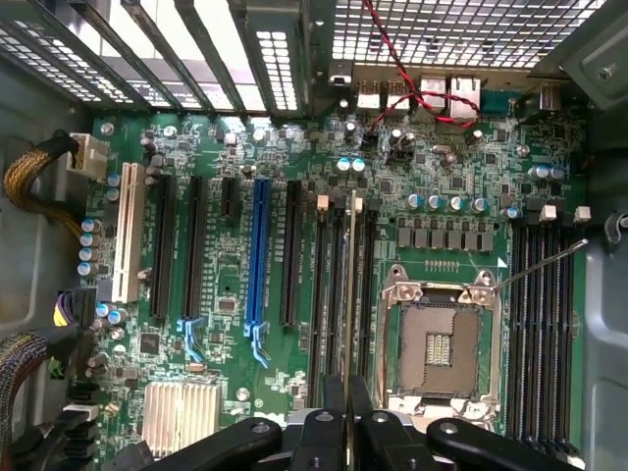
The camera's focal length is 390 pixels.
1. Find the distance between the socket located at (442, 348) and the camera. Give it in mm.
243 millimetres.
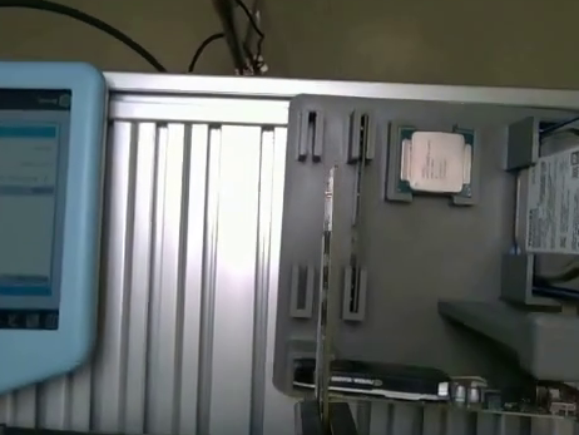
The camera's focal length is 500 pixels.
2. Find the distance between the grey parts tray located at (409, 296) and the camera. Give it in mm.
356 millimetres.
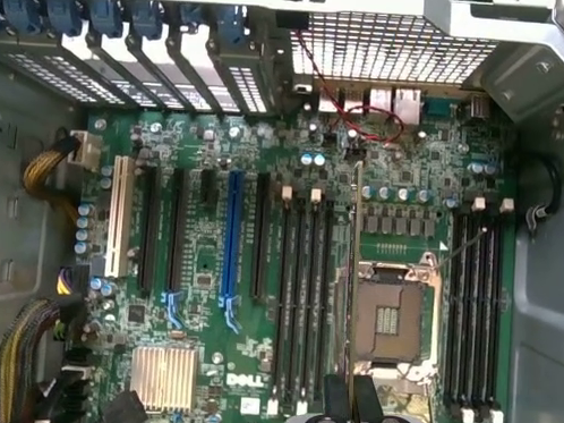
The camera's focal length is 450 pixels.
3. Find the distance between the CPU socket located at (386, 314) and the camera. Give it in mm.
319 millimetres.
